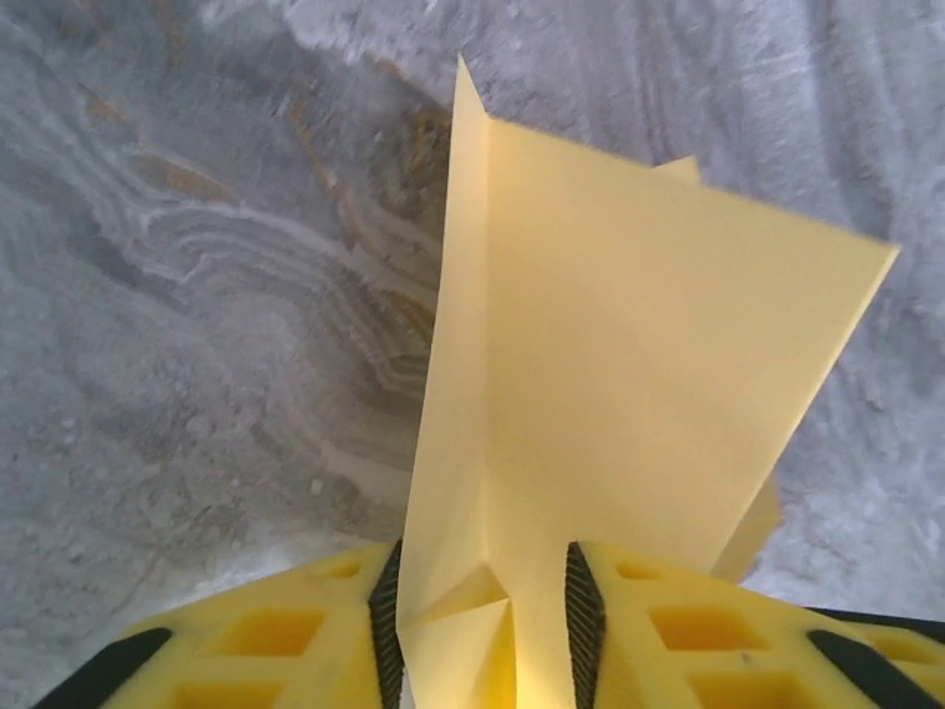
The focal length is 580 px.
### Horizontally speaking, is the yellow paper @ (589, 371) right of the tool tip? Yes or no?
Yes.

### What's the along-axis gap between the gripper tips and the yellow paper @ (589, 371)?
Roughly 0.047 m.

